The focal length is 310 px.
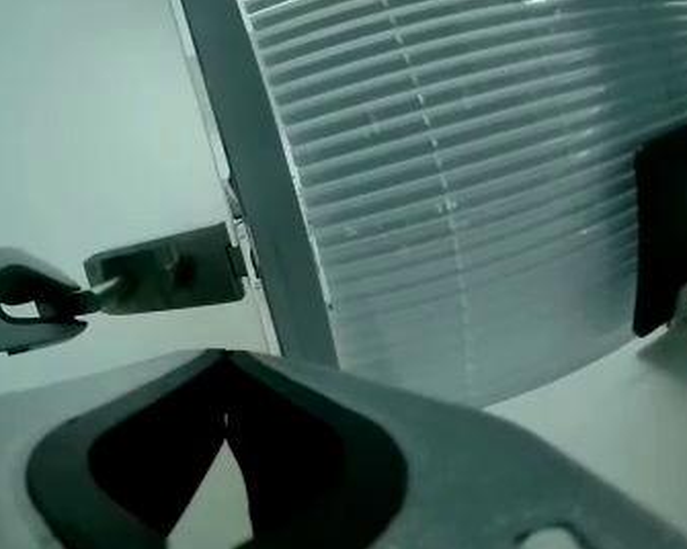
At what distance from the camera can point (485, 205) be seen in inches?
13.10

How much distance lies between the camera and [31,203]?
267mm

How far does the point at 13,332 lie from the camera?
0.168 meters

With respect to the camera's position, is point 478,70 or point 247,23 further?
point 478,70

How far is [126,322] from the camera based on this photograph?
34.9cm

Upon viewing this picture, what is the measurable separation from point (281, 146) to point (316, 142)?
0.039m

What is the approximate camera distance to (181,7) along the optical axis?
21.7cm

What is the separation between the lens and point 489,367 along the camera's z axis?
1.297 feet

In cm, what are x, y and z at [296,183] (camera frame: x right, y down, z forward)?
(-4.3, -8.8, 29.2)

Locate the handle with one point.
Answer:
(163, 269)

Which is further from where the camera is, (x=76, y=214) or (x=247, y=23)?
(x=76, y=214)

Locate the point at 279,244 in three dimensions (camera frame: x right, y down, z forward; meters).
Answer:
(-0.060, -0.028, 0.299)

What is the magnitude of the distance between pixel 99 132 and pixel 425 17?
39.4cm

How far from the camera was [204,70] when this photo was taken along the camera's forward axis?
0.231 m

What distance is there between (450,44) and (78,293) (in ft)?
1.499

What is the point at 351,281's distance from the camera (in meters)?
0.338

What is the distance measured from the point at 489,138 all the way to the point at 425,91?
0.083 metres
